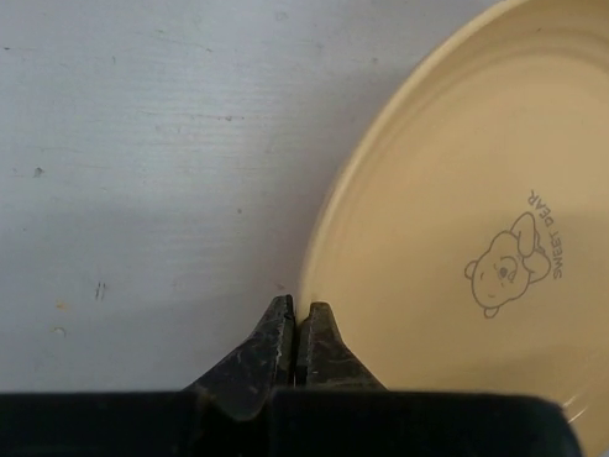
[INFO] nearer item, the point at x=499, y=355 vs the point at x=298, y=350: the point at x=298, y=350
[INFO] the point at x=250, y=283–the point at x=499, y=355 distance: 10 centimeters
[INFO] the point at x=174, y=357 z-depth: 18 centimeters
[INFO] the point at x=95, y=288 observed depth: 17 centimeters
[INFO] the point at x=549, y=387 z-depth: 20 centimeters
